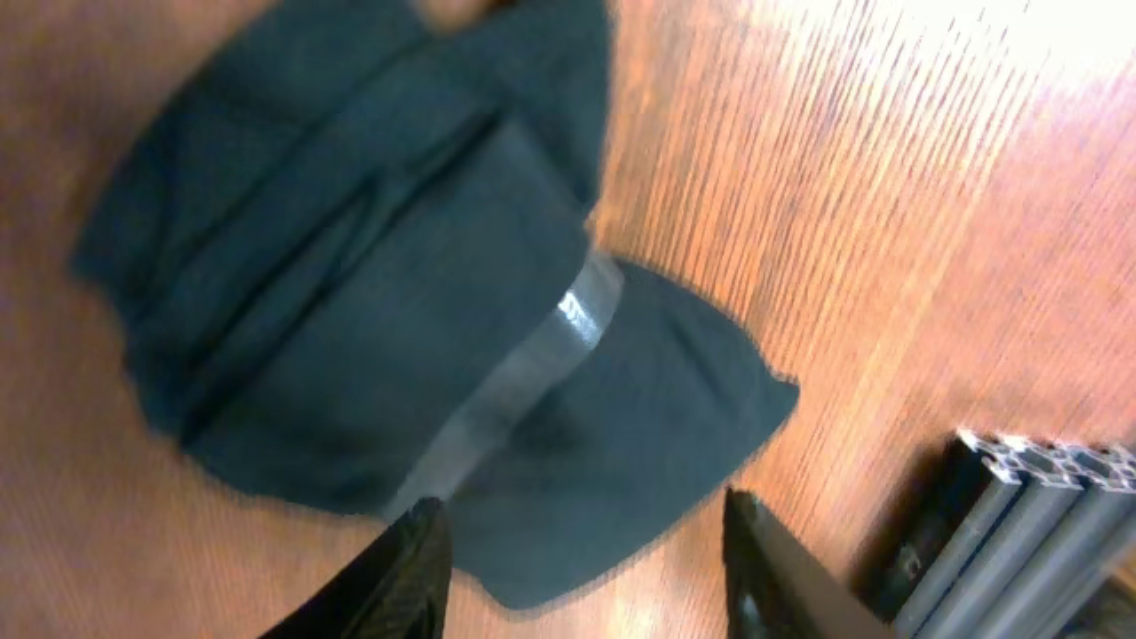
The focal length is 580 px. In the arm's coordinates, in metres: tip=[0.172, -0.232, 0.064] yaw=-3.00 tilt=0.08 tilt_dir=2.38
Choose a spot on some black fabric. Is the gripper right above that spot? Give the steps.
Black fabric: at (332, 245)
Spot straight below the gripper: (554, 364)
Error right in the image ≈ -0.047 m
Error up in the image ≈ 0.030 m
Image right, in the arm's axes = (cos(yaw), sin(yaw)) = (cos(-3.00), sin(-3.00)) = (-0.990, -0.141)
Image up, in the arm's axes = (-sin(yaw), cos(yaw)) = (0.141, -0.990)
Move = error right × image right + error up × image up = -0.047 × (-0.990, -0.141) + 0.030 × (0.141, -0.990) = (0.051, -0.023) m
Goal = tip + move = (0.172, -0.232) + (0.051, -0.023) = (0.223, -0.255) m
Length of the move = √(0.051² + (-0.023)²) = 0.056 m
Lined up (within 0.02 m)? 0.056 ≥ 0.02, so no
